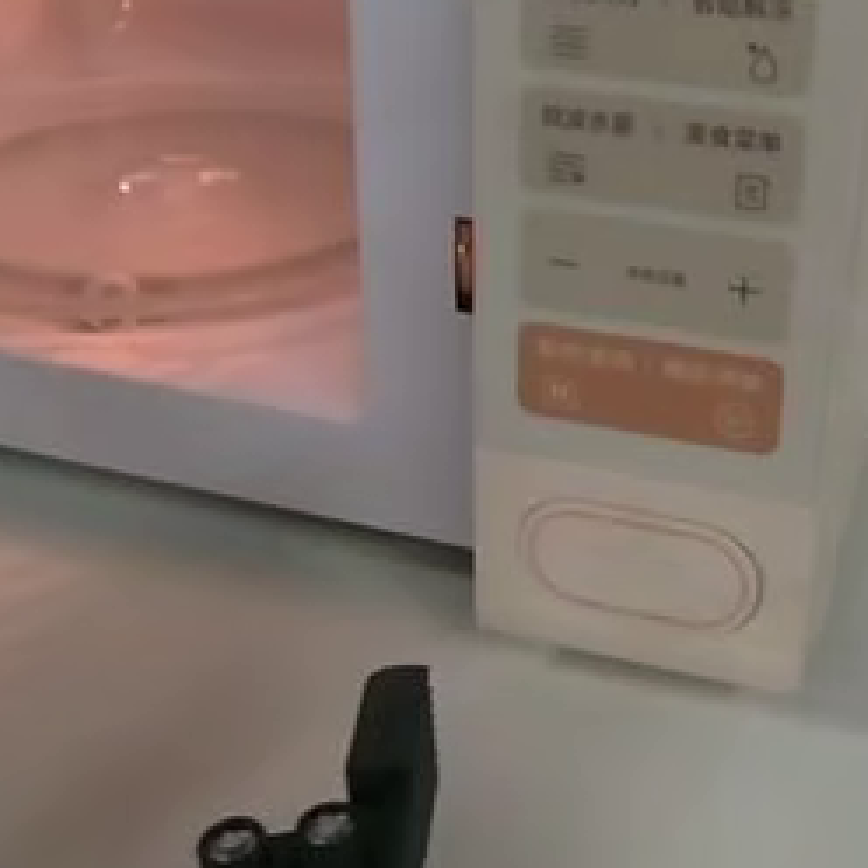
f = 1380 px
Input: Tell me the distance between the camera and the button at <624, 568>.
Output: about 31.7 cm
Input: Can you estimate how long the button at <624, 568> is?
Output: about 5.6 cm
